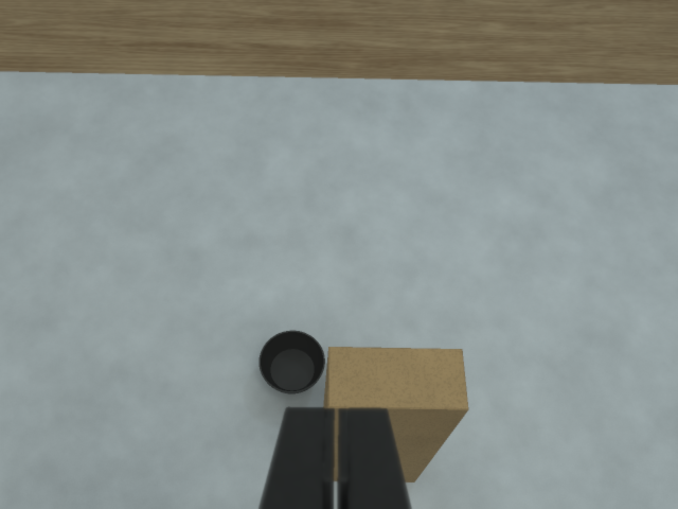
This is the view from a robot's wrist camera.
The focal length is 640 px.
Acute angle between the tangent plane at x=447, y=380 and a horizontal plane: 0°
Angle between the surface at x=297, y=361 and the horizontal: 0°
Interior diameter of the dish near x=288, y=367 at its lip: 58 millimeters
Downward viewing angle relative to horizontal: 59°
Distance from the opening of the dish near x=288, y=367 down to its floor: 22 millimeters
